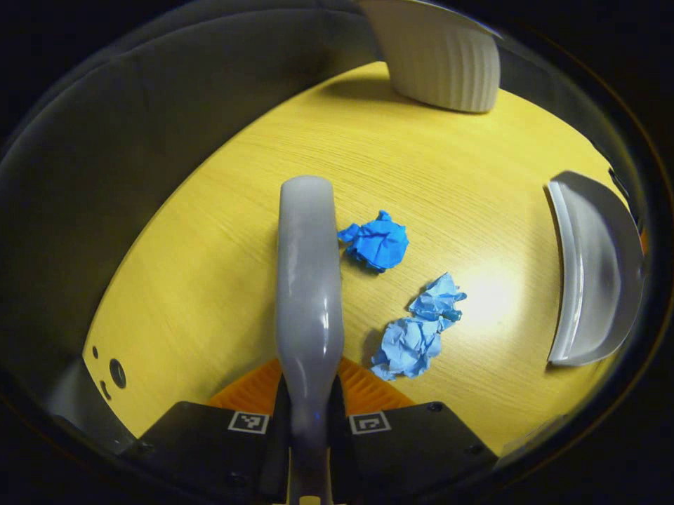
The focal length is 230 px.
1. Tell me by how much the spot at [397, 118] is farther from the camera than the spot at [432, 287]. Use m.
about 0.102 metres
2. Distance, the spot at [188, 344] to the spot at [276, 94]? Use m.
about 0.418 metres
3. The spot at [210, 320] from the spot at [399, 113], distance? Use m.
about 0.358 metres
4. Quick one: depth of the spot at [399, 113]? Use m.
about 0.246 metres
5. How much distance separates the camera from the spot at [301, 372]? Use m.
about 0.088 metres
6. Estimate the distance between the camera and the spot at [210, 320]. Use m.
about 0.166 metres
